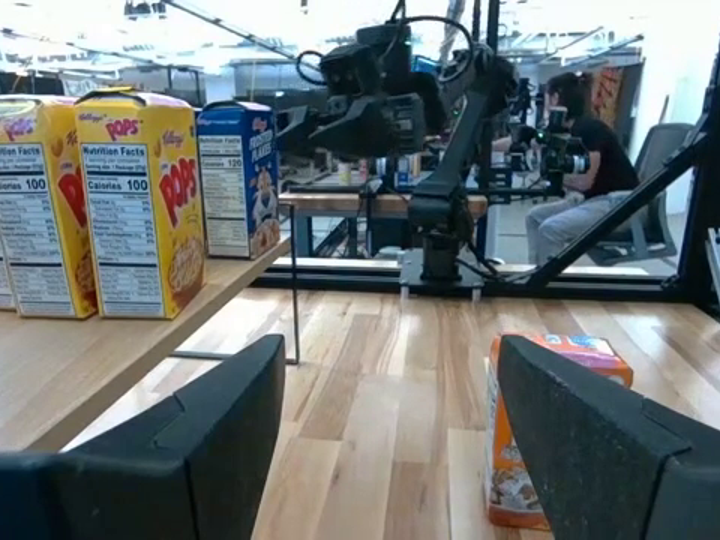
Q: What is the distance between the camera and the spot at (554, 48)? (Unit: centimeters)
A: 442.7 cm
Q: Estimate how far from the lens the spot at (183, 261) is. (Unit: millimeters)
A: 300 mm
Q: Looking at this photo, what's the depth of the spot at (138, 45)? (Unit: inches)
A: 186.2 in
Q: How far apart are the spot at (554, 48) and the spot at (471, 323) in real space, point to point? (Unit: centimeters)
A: 460.7 cm
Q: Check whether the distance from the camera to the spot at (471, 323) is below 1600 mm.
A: yes
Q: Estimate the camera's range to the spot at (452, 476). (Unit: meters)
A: 0.369 m
